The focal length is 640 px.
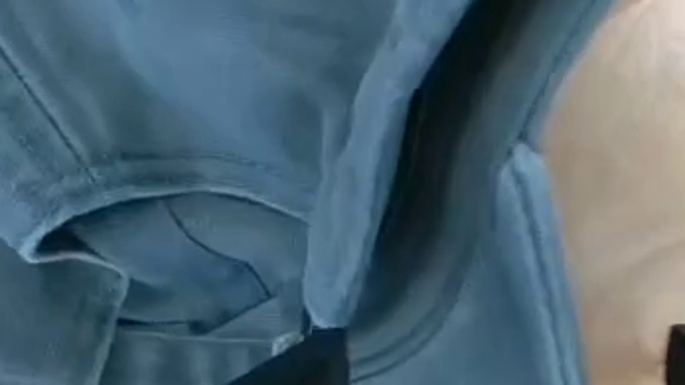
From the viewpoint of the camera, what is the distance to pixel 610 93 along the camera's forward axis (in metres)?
0.121

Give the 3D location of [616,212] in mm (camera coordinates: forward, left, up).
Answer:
(129, -58, -4)

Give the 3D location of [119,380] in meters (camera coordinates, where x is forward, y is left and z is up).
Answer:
(0.135, 0.045, -0.038)

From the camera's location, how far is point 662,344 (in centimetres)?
13.6

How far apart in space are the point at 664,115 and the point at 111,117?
0.346 feet

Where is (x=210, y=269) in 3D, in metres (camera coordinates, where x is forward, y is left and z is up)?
(0.131, 0.026, -0.016)

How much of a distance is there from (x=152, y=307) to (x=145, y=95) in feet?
0.140

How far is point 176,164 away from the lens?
12.6cm

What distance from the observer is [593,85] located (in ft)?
0.400

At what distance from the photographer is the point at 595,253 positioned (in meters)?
0.133

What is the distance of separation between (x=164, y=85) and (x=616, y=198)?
91mm

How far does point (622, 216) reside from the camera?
5.06 inches

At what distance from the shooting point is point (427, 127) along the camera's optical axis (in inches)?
4.03

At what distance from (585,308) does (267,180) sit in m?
0.076

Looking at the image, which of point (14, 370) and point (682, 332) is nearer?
point (682, 332)

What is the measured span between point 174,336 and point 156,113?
46mm

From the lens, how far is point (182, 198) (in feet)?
0.421

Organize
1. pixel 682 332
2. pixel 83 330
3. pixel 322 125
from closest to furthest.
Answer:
pixel 682 332 < pixel 322 125 < pixel 83 330

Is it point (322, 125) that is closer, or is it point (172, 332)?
point (322, 125)

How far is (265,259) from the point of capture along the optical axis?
0.416ft

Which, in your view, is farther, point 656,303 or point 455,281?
point 656,303

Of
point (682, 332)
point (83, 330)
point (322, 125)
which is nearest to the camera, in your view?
point (682, 332)
